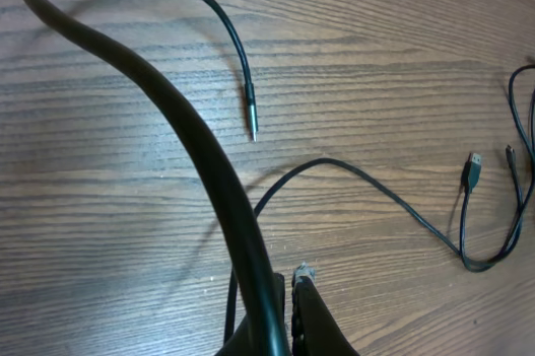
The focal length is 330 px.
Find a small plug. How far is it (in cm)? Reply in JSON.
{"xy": [471, 171], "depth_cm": 37.9}
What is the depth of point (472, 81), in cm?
37.2
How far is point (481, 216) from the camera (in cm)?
40.0
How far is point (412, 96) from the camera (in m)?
0.331
